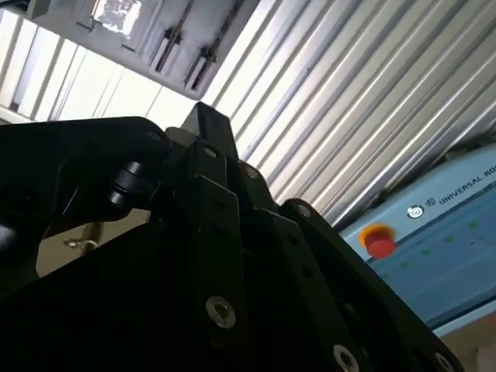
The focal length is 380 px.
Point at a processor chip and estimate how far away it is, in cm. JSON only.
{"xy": [117, 8], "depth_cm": 32.3}
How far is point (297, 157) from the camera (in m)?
0.410
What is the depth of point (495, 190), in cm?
38.7
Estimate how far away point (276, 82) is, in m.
0.371
